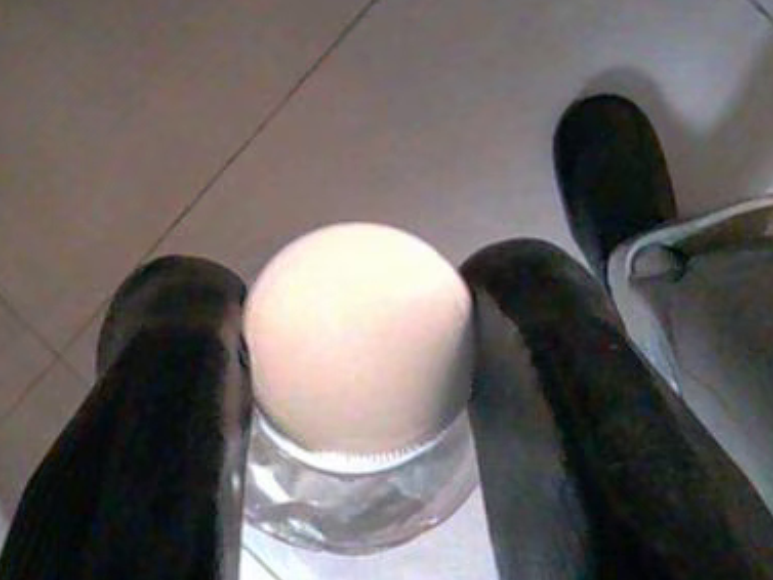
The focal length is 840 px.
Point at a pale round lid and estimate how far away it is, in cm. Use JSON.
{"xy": [359, 312], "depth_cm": 8.9}
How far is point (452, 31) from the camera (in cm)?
59.9
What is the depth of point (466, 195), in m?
0.627
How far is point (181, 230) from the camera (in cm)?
69.1
